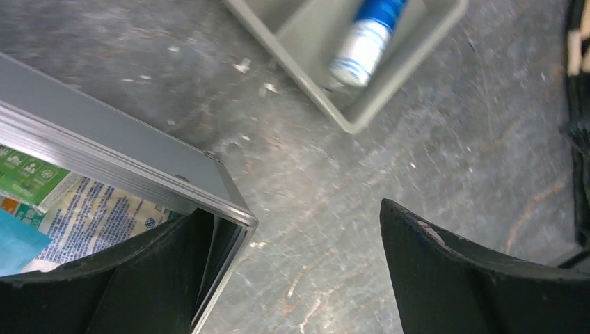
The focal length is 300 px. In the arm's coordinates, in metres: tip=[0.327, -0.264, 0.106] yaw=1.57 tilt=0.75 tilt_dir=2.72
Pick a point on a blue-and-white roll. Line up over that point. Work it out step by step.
Blue-and-white roll: at (357, 58)
Going straight down, the gripper lands at: (253, 168)
Gap right in the image: about 0.069 m
Gap up in the image: about 0.080 m
Image right, in the arm's axes = (cos(yaw), sin(yaw)) = (cos(1.57), sin(1.57)) = (0.001, 1.000)
Image up, in the arm's axes = (-sin(yaw), cos(yaw)) = (-1.000, 0.001)
Move = gap right * image right + gap up * image up = 0.069 * (0.001, 1.000) + 0.080 * (-1.000, 0.001) = (-0.080, 0.069) m
Goal = tip + move = (0.327, -0.264) + (-0.080, 0.069) = (0.247, -0.195) m
Length of the move = sqrt((-0.080)^2 + 0.069^2) = 0.106 m
Lined up to begin with (within 0.02 m)? 0.106 >= 0.02, so no
